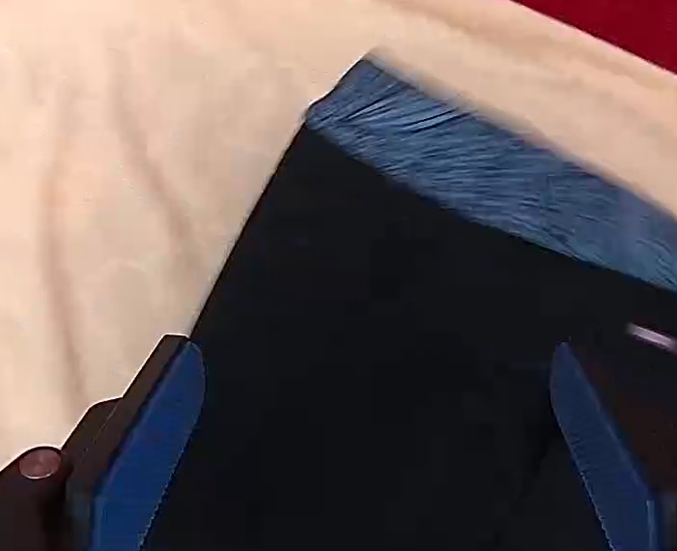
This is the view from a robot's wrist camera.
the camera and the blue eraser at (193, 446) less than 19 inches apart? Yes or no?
This image doesn't seem to have a blue eraser in it.
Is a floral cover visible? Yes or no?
no
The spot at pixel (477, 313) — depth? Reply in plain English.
The spot at pixel (477, 313) has a depth from the camera of 8 inches.
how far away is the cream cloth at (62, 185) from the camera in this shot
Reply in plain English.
The camera sees the cream cloth at (62, 185) at a depth of 9 inches.
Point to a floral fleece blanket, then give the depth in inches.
No floral fleece blanket in view, so I can't say.
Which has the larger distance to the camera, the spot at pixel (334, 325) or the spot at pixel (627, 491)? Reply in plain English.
When the spot at pixel (334, 325) and the spot at pixel (627, 491) are compared by camera distance, the farther is the spot at pixel (334, 325).
